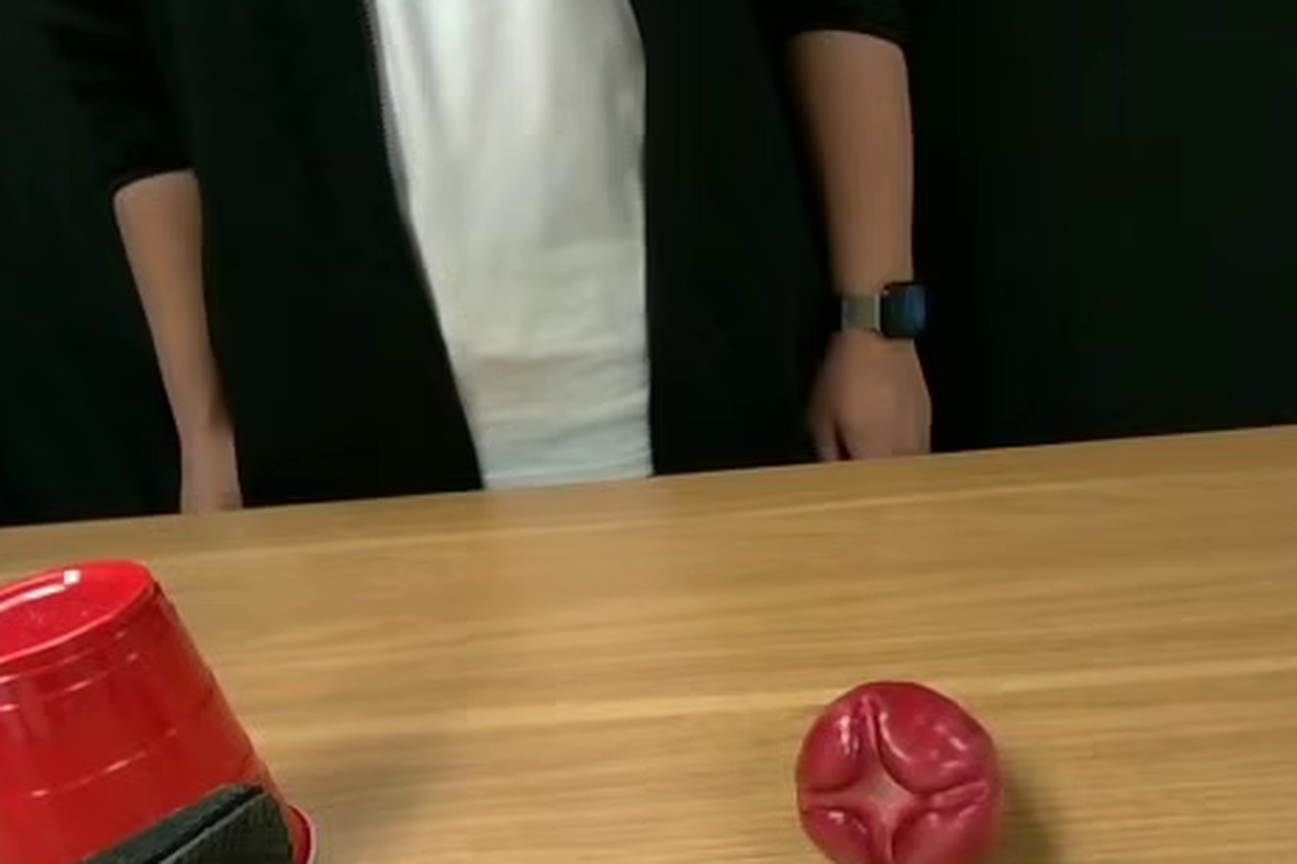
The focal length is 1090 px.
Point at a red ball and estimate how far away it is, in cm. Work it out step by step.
Location: (901, 787)
Opposite edges: (798, 785), (1002, 785)
Apparent size = 1002 − 798 = 204 px
Real size ≈ 6.2 cm
Distance from the camera = focal length × real size ÷ apparent size = 1090 × 6.2 ÷ 204 = 33.1 cm
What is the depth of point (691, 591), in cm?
52.2
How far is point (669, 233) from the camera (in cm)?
65.1
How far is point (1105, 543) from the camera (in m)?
0.521
